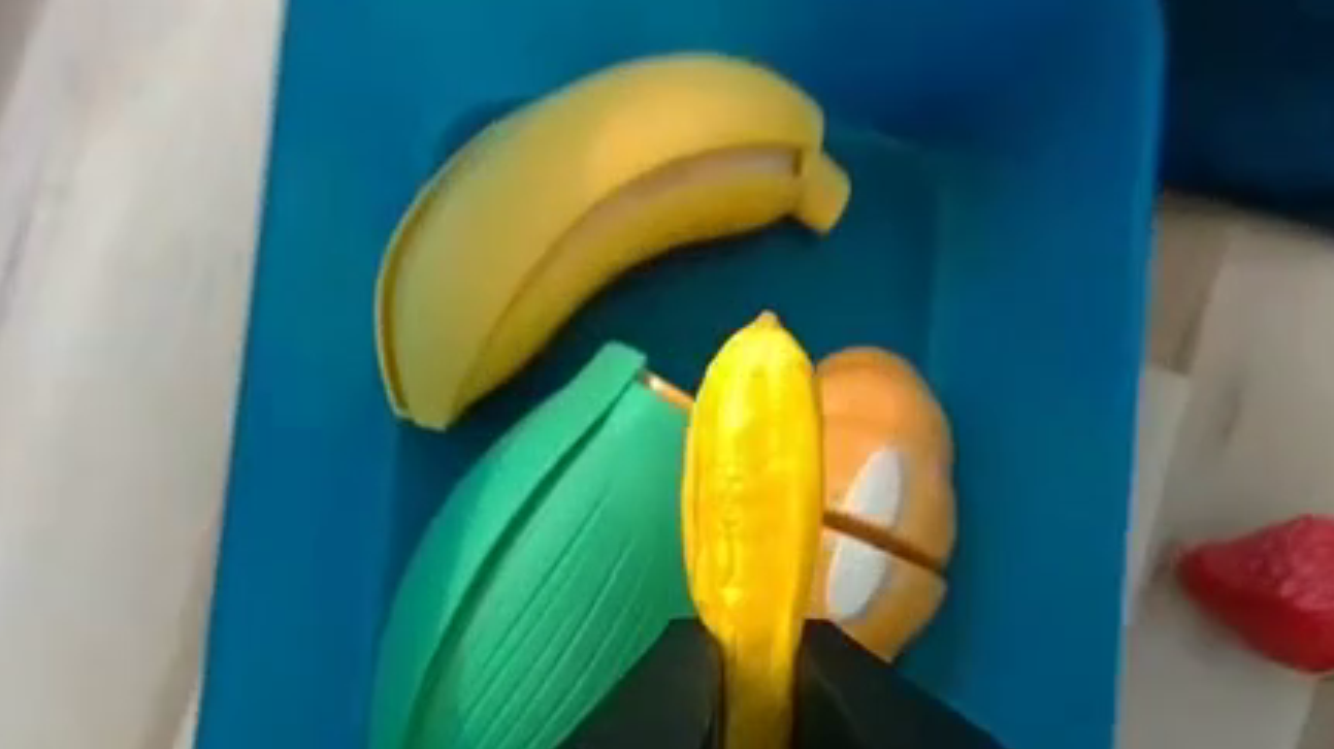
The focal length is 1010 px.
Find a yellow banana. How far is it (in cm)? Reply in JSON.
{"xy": [592, 212], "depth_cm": 17.5}
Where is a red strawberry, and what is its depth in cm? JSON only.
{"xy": [1292, 589], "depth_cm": 19.1}
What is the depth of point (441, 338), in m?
0.177
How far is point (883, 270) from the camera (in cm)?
21.0
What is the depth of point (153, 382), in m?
0.198
